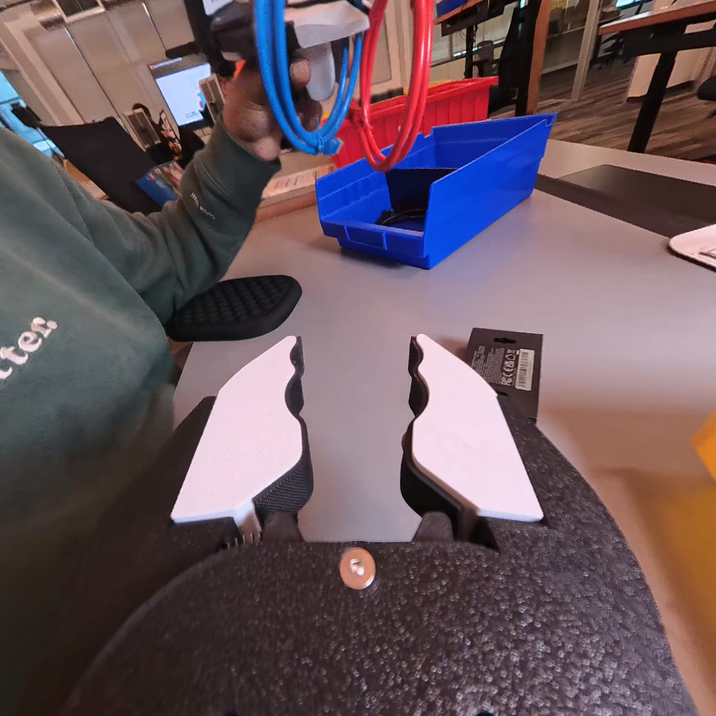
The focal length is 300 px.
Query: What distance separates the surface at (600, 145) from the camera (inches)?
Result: 110.6 inches
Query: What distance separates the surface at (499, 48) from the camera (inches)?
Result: 150.6 inches
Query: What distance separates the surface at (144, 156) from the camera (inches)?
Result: 43.0 inches
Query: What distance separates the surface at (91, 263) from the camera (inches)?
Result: 11.2 inches
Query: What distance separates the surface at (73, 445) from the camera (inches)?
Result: 8.2 inches
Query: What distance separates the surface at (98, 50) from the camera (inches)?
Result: 177.2 inches
